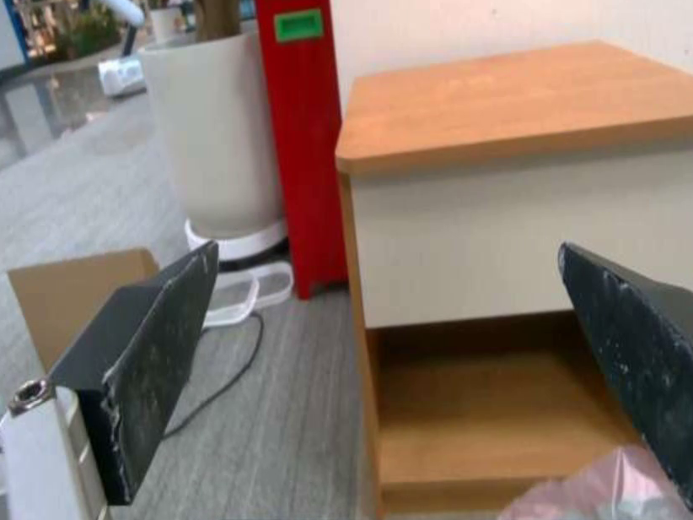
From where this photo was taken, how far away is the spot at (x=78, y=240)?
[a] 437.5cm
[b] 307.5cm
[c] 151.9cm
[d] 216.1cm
c
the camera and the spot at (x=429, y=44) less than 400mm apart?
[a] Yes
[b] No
b
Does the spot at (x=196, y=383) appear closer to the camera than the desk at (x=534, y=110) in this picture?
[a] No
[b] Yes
a
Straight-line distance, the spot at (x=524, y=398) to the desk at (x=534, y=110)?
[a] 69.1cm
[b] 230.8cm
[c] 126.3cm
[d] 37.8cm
d
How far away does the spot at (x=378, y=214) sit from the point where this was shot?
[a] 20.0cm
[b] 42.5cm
b
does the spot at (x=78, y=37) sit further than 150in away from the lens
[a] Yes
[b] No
a
